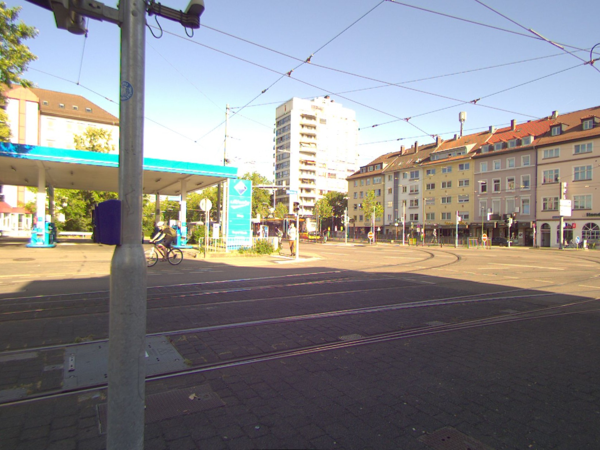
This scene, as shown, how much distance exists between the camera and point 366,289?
27.3 feet

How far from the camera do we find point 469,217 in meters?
64.7

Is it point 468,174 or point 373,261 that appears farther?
point 468,174

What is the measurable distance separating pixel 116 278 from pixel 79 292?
2.47 meters

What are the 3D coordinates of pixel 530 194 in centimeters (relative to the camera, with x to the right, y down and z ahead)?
(3452, -434, 5638)

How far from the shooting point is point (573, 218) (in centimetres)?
5161

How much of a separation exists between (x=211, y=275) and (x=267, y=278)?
5.93 feet

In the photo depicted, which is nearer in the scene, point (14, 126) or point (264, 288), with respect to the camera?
point (264, 288)

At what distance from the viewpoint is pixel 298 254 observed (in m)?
19.8

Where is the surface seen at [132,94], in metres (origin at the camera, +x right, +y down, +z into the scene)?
(-0.74, -0.55, 1.62)

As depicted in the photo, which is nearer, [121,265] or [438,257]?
[121,265]

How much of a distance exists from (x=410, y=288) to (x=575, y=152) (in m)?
56.4

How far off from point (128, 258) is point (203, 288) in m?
8.75

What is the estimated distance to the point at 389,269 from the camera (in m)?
12.8

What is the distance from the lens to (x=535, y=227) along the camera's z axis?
5574 centimetres

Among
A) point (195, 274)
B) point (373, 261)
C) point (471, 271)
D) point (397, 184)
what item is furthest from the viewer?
point (397, 184)

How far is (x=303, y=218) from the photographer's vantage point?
173 feet

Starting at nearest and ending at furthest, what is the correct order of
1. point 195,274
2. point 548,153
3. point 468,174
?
point 195,274
point 548,153
point 468,174

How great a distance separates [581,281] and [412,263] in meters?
5.60

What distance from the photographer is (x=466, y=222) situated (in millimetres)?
64290

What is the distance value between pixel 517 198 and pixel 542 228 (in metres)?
5.49

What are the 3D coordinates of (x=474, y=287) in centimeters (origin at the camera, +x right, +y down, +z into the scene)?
(420, 146, 898)

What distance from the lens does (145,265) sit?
13.9 metres
